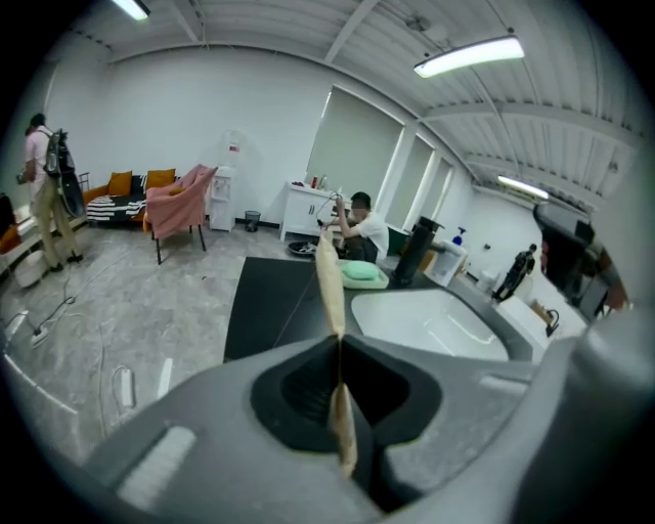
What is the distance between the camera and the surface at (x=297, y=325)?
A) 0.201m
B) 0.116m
A)
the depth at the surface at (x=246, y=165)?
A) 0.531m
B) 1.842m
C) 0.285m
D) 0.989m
B)
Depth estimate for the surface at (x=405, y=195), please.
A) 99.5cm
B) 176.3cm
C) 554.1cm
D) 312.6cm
D)
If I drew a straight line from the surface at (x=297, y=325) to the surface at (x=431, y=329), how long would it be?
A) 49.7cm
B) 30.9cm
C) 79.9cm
B)
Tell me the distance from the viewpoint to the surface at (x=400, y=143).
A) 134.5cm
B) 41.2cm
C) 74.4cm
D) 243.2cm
D)
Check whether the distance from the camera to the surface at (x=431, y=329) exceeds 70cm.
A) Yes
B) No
B)
